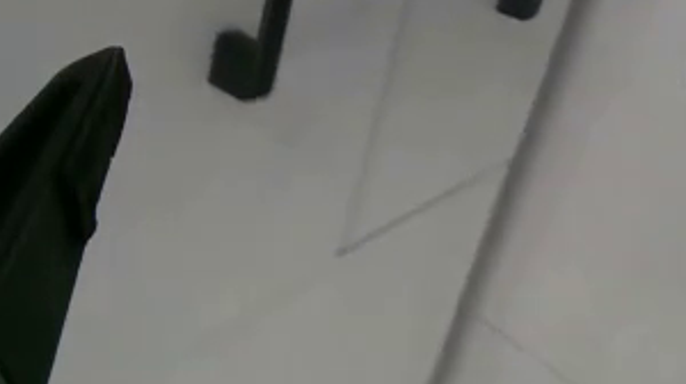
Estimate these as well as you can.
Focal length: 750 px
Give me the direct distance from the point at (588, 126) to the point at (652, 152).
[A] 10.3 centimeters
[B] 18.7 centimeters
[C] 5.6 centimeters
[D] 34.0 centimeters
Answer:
C
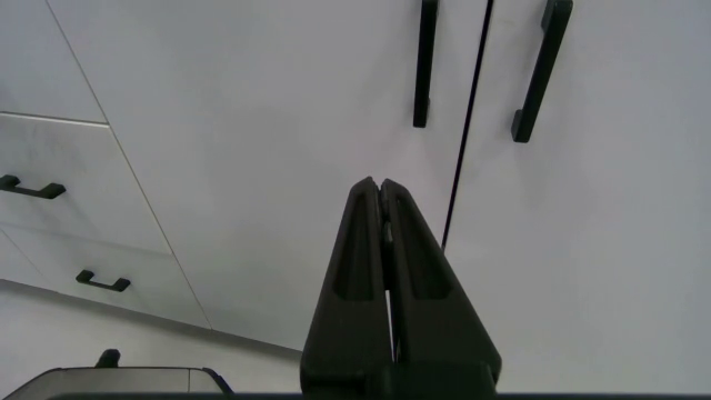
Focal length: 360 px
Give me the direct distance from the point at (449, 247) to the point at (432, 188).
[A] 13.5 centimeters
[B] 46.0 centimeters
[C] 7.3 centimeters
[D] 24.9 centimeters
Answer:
C
